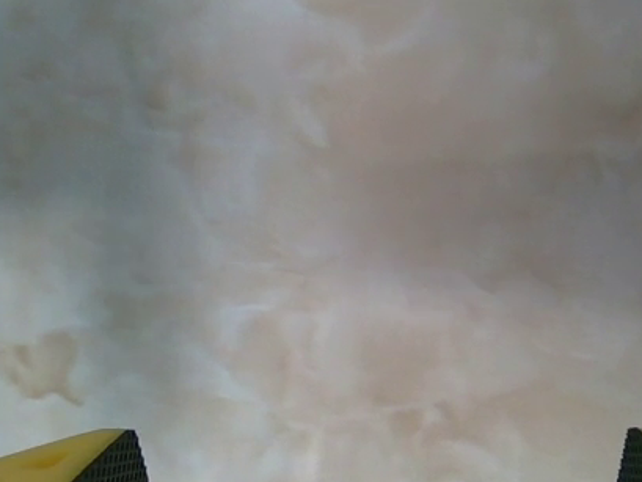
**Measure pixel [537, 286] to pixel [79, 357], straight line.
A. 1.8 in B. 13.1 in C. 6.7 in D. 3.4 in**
C. 6.7 in

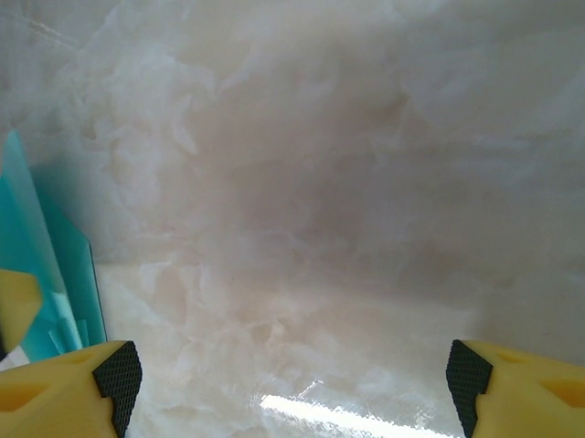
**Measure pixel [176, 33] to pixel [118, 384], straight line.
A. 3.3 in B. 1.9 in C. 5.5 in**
C. 5.5 in

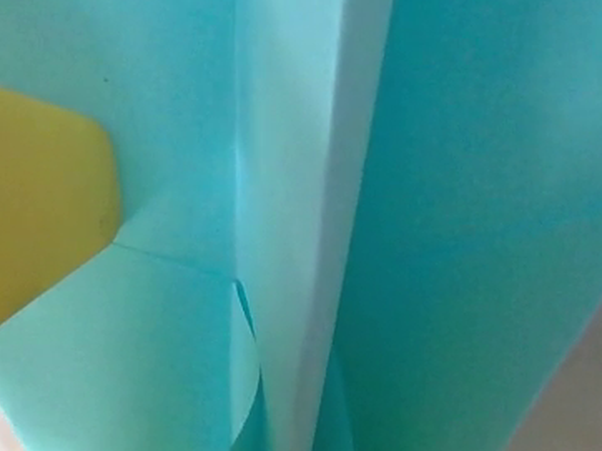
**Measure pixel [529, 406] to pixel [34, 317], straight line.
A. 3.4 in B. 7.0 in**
A. 3.4 in

